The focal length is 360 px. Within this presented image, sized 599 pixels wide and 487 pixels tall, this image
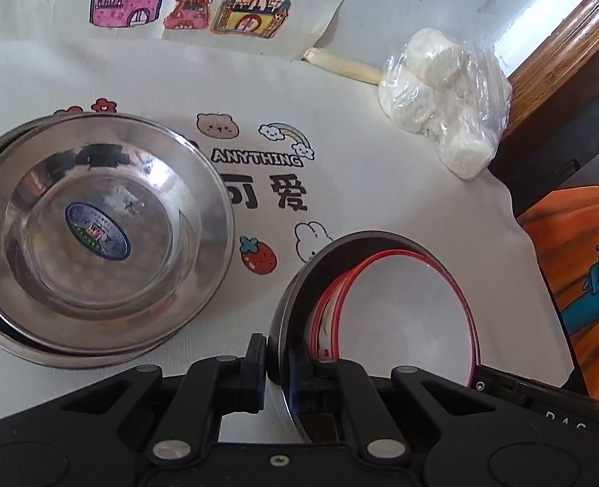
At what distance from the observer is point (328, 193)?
1.075 ft

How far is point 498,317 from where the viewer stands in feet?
1.231

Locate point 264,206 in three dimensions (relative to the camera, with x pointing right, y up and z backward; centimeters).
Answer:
(-2.7, 2.9, -28.2)

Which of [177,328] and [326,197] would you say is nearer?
[177,328]

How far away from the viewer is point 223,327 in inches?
8.53

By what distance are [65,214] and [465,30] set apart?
610 mm

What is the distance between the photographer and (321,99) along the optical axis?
41.0cm

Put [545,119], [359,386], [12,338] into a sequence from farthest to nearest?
[545,119], [12,338], [359,386]

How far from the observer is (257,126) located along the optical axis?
328mm

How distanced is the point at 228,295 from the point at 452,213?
319mm

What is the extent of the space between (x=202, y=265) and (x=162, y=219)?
45 millimetres

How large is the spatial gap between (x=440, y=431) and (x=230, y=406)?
0.191 feet

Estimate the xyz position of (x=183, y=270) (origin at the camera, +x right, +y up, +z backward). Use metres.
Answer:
(-0.065, -0.015, -0.199)

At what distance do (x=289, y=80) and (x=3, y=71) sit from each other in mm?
310

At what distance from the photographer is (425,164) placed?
460 mm

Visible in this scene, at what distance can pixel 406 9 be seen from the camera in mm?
417

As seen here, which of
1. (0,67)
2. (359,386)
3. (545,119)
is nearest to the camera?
(359,386)

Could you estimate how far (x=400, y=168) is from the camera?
41.8 cm

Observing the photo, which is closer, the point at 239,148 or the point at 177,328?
the point at 177,328

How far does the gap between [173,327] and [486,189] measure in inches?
20.67

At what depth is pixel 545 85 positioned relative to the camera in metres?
0.479

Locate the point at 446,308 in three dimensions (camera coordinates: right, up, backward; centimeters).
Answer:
(7.4, -3.2, -17.1)

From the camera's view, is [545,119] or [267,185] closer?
[267,185]
